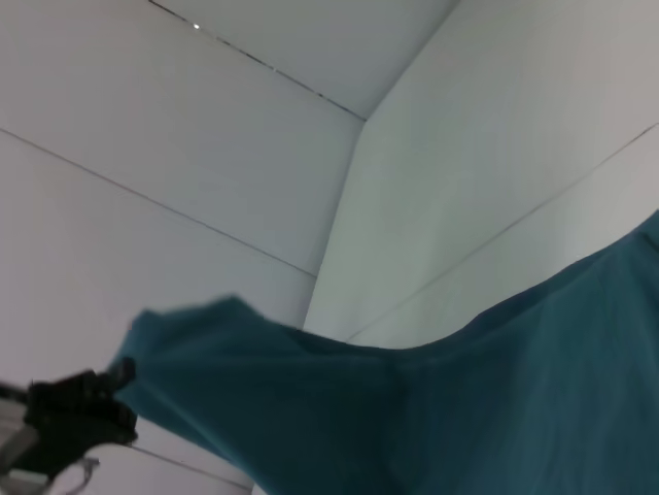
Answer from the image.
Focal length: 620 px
Using depth, how far is the spot at pixel x=368, y=50 from the spot at pixel x=188, y=151, in inches? Roughly is fine. Tell me briefly.
=> Around 15 inches, point to point.
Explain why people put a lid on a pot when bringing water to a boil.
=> A lid traps heat and steam, so the water boils faster and uses less energy.
What distance separates the draped shirt at pixel x=431, y=411 from the camera, in inches? Roughly is fine. Tell me briefly.
=> Estimated at 18 inches.
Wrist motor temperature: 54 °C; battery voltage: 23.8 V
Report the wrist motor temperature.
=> 54 °C
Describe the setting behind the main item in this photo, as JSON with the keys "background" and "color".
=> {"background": "smooth panels with thin dark seams", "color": "white or light grey"}
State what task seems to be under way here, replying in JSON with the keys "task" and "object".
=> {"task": "holding or handling cloth", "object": "teal fabric"}
Give the 3D distance separating the draped shirt at pixel x=431, y=411 and the spot at pixel x=41, y=129. (Unit: inches) Roughly is fine. Tell me briefly.
=> Looks like 34 inches.
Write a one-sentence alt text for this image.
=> A teal piece of fabric hangs in front of pale panels, with a dark gripper at its left end.
How far from the camera would you say the spot at pixel x=368, y=50 is, in inches? Roughly is fine. Tell me briefly.
=> 47 inches from the camera.
